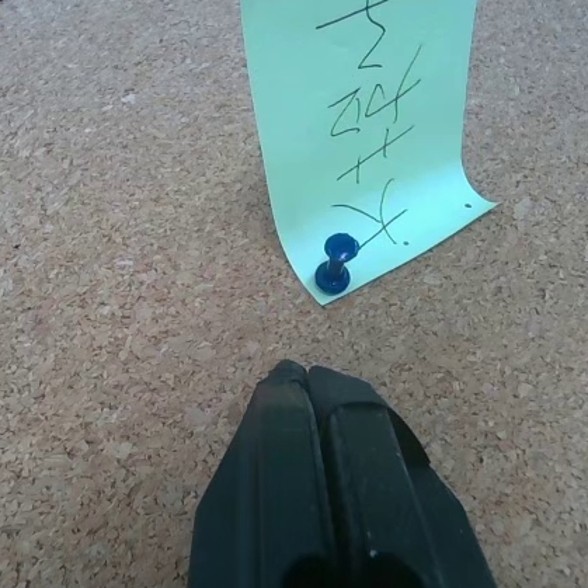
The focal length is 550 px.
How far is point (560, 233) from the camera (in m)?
0.127
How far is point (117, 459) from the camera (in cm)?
10.1
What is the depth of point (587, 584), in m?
0.087
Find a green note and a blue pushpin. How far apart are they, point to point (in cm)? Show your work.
Green note: at (359, 80), depth ≈ 11.2 cm
Blue pushpin: at (331, 277), depth ≈ 11.8 cm
Offset across the image ≈ 4.0 cm
Depth offset = 11.8 - 11.2 = 0.6 cm
Distance = √(offset across the image² + depth offset²) = √(4.0² + 0.6²) = 4.0 cm
